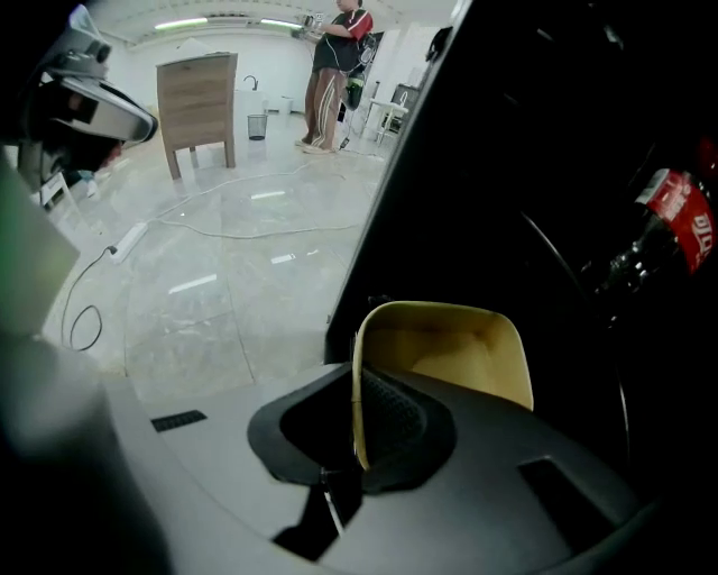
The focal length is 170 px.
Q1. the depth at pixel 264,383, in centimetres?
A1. It's 34.9 cm away.

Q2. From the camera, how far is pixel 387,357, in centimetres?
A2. It's roughly 13.6 cm from the lens.

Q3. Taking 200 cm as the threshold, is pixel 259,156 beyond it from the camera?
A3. no

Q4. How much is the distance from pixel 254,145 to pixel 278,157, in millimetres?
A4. I'd say 510 mm.

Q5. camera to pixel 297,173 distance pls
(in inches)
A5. The depth is 39.8 in.

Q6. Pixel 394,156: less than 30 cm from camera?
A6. yes

